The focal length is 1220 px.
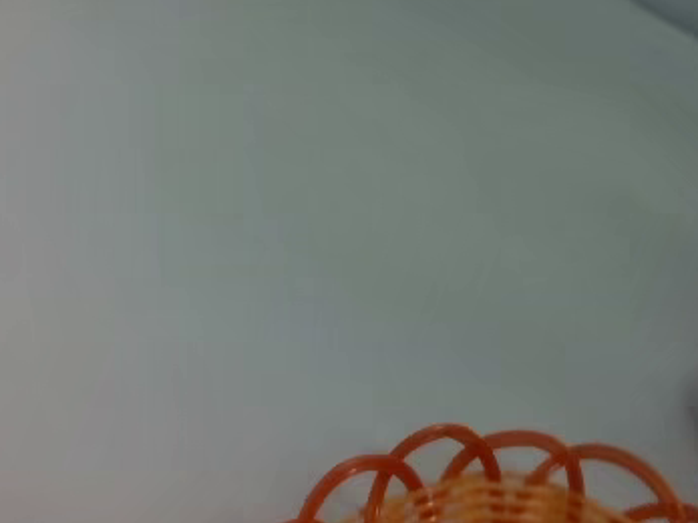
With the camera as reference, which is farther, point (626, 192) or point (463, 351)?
point (626, 192)

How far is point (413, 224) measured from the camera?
467 millimetres

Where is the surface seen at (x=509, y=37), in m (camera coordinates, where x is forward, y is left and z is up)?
(0.668, -0.089, 0.124)

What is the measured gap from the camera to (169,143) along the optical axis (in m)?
0.453

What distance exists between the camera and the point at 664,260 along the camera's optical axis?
1.689 feet

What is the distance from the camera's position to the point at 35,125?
43.2cm

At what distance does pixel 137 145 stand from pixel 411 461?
162 mm

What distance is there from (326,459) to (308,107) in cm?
20.8

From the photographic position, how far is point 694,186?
0.589m

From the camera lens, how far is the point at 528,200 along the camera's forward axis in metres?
0.517

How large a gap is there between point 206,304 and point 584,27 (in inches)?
16.49

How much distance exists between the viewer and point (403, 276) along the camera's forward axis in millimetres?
436

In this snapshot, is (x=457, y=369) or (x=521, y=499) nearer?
(x=521, y=499)

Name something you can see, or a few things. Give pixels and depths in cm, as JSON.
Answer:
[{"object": "tabletop", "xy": [232, 202], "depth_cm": 43.6}]

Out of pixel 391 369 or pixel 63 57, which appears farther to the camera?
pixel 63 57

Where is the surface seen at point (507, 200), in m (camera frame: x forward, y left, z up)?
(0.511, -0.066, 0.026)

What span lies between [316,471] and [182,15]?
0.273 metres

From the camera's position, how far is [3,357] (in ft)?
1.102
